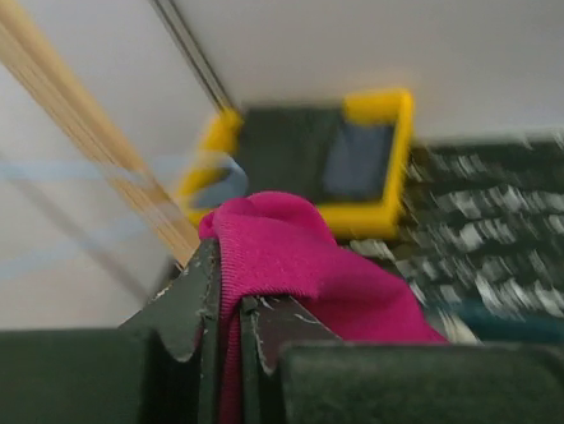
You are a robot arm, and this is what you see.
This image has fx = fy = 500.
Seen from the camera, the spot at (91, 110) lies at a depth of 42.7 cm.
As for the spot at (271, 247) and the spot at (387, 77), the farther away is the spot at (387, 77).
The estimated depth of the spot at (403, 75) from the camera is 78.5 cm.
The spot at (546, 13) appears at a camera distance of 64.2 cm.
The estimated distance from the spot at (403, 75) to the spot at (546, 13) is 20.7 cm.
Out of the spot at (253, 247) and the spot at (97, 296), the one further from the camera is the spot at (97, 296).
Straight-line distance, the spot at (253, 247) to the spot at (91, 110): 35.6 cm.
